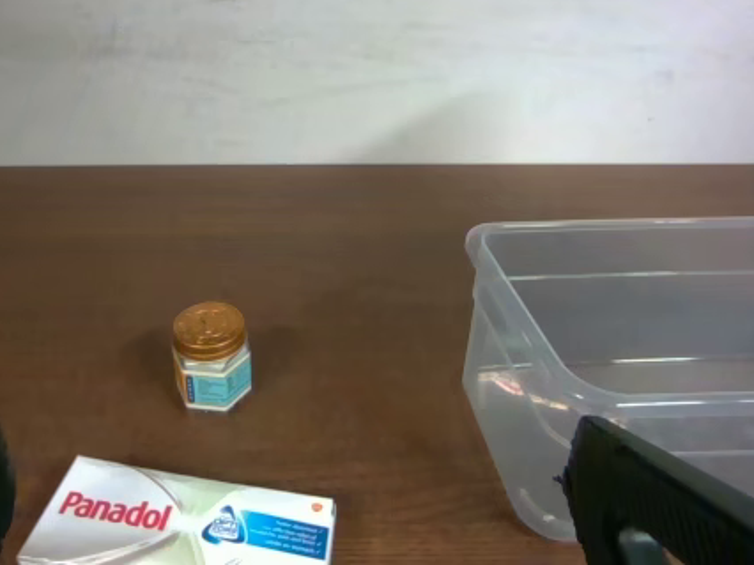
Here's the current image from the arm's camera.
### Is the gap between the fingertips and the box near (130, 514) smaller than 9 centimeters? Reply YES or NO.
NO

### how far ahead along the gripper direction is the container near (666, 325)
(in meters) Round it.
Around 0.23 meters

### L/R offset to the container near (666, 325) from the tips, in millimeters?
Right by 229 millimeters

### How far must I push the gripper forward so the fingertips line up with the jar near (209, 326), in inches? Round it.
Around 7 inches

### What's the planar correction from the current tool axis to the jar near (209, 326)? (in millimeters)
Left by 46 millimeters; down by 102 millimeters

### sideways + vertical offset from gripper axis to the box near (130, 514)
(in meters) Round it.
Left by 0.07 meters; down by 0.13 meters

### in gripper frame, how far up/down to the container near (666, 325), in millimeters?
Down by 125 millimeters

